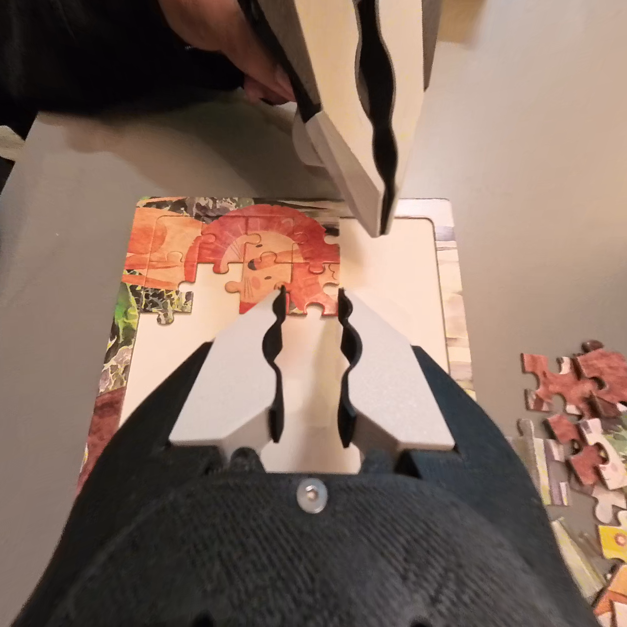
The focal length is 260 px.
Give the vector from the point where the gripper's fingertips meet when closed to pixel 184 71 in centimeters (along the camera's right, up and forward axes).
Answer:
(-9.0, 15.4, 3.1)

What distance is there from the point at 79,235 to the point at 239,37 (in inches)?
6.25

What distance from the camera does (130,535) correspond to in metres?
0.04

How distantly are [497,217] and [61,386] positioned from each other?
292 millimetres

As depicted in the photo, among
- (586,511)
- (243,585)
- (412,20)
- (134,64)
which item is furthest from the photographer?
(134,64)

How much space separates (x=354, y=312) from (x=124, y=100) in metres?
0.26

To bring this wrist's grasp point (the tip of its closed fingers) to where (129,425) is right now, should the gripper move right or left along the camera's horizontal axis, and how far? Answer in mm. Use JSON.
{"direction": "left", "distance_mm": 46}

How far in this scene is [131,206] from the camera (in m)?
0.18

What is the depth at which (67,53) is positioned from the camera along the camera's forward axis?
6.79 inches

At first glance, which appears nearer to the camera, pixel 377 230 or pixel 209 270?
pixel 377 230

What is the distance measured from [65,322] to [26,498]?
0.316ft

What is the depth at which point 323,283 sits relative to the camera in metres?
0.17

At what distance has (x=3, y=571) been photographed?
13.2 cm

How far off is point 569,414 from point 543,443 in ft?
0.07

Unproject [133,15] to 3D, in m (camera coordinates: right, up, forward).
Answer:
(-0.104, 0.172, 0.152)

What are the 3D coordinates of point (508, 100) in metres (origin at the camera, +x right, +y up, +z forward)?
(0.149, 0.162, 0.200)

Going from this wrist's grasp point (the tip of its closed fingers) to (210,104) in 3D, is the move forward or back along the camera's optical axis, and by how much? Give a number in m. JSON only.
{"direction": "forward", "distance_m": 0.053}

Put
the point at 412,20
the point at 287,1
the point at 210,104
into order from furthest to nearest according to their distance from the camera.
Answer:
the point at 210,104 → the point at 412,20 → the point at 287,1

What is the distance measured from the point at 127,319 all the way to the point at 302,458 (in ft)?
0.44

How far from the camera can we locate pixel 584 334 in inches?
6.12

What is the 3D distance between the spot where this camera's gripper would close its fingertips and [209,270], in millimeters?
72

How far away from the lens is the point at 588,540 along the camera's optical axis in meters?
0.13

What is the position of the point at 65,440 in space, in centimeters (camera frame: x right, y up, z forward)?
(-13.9, -7.1, 14.7)

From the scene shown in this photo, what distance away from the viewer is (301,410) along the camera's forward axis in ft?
0.49

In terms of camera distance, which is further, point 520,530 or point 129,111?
point 129,111

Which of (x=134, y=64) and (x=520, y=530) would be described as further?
(x=134, y=64)

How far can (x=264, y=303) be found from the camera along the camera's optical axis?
0.12 m
